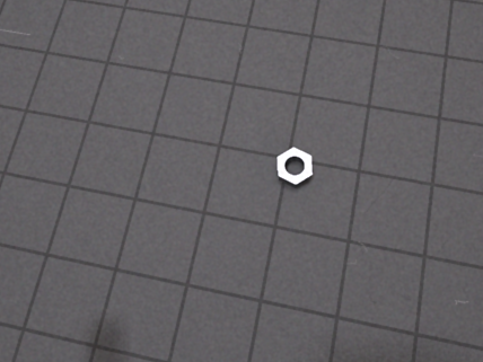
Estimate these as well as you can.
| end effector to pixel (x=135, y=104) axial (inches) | 3.8 |
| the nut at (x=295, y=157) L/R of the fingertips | right |
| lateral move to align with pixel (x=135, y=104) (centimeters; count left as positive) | +3.8 |
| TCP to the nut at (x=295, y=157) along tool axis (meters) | 0.078 |
